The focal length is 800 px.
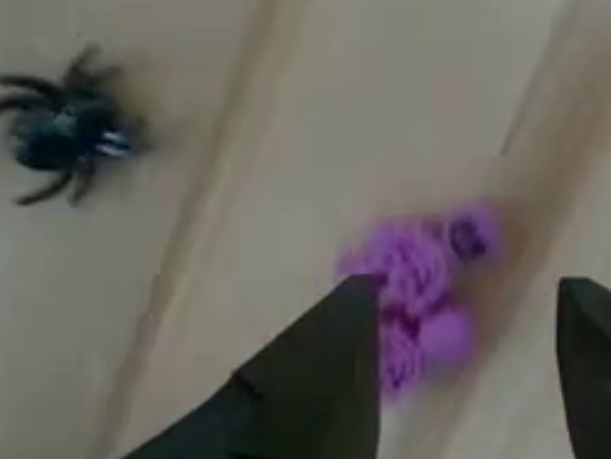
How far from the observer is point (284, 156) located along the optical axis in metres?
0.161

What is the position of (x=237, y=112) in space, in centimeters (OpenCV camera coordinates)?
(-1.3, -2.3, 16.0)

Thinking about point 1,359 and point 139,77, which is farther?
point 1,359

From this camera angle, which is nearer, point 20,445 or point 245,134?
point 245,134

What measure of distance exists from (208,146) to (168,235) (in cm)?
2.1

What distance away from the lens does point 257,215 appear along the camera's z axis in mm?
166

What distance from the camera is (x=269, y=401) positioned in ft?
0.237

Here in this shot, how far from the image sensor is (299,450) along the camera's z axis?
0.208 ft

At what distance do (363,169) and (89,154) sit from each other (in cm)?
5.4

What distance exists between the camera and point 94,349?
178 millimetres

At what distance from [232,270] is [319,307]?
0.075 meters

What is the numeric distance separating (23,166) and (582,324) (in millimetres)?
116

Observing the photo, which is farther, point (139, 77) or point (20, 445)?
point (20, 445)

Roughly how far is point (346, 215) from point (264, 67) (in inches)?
1.34

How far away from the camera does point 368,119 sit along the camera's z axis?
15.8 centimetres

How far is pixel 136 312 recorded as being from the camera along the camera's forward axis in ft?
0.572

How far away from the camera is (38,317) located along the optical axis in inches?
6.96

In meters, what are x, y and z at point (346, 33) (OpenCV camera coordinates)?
(0.008, -0.038, 0.153)

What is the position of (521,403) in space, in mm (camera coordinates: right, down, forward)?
(47, 38, 174)

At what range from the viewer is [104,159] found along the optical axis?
164 mm

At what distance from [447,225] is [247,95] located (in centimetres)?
4.8
